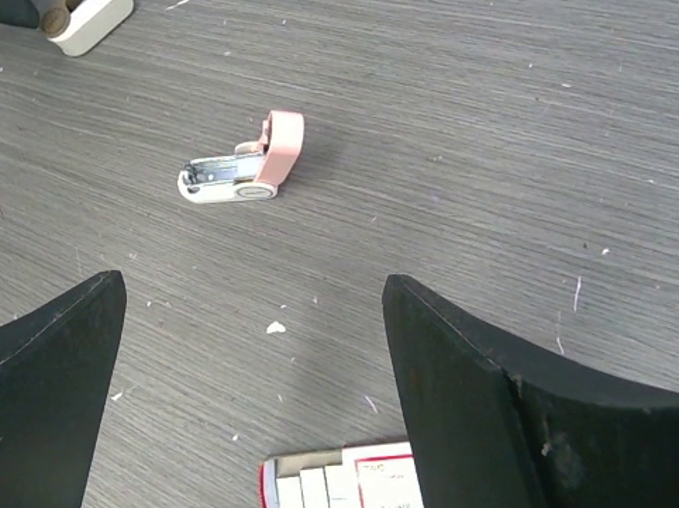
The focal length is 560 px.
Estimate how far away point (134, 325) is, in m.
0.339
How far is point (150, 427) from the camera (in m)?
0.318
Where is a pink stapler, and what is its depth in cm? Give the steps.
Pixel: (237, 175)
Edges: (237, 147), (268, 198)
Span in the image = √((268 − 237)² + (198 − 147)²) = 60 px
Physical span ≈ 3.5 cm
Distance = focal length × physical span / span in the image = 560 × 3.5 / 60 = 32.7 cm
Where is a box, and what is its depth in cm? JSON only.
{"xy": [372, 494], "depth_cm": 26.0}
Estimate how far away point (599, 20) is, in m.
0.296
